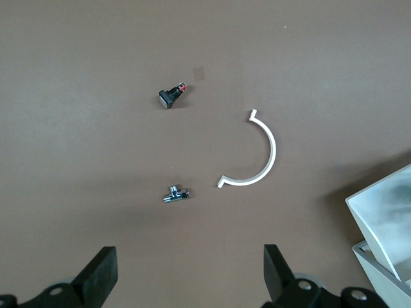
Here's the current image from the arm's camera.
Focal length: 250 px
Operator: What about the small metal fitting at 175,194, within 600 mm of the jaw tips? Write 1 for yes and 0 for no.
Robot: 1
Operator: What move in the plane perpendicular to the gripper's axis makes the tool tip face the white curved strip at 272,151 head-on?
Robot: 159 mm right, then 38 mm up.
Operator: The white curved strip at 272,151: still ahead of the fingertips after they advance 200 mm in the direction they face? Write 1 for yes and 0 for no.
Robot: 1
